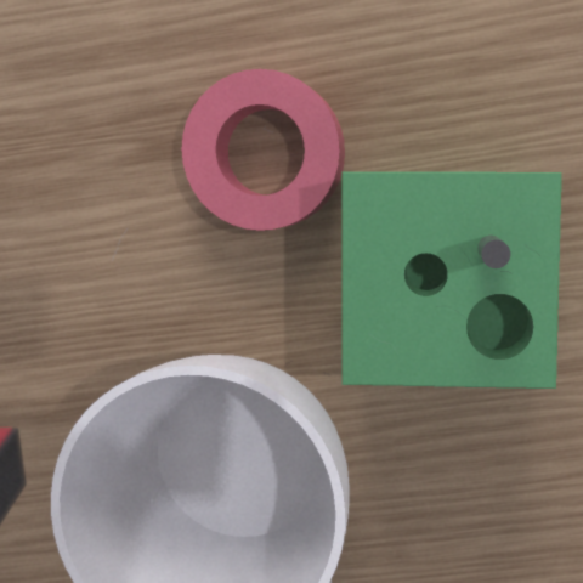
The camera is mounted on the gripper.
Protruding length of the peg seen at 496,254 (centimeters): 2.8 cm
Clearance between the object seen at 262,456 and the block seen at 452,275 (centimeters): 1.3 cm
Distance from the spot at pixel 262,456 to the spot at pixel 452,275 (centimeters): 11.6 cm
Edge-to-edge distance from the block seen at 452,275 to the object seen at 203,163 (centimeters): 0.7 cm
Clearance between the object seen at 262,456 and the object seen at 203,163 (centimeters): 4.5 cm
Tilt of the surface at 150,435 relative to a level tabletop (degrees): 68 degrees
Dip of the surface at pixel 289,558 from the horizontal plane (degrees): 75 degrees
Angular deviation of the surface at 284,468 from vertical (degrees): 90 degrees
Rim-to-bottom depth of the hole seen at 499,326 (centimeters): 1.8 cm
